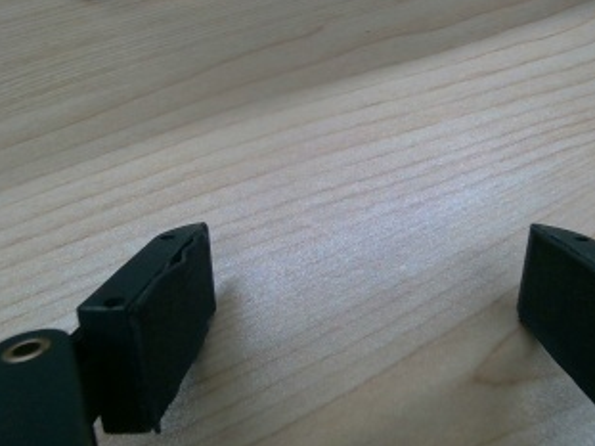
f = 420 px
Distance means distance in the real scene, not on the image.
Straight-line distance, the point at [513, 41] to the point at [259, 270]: 124 mm.
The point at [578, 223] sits 109 mm from the camera.
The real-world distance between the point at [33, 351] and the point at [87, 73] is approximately 116 mm.
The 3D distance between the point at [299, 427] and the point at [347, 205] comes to 57 mm.
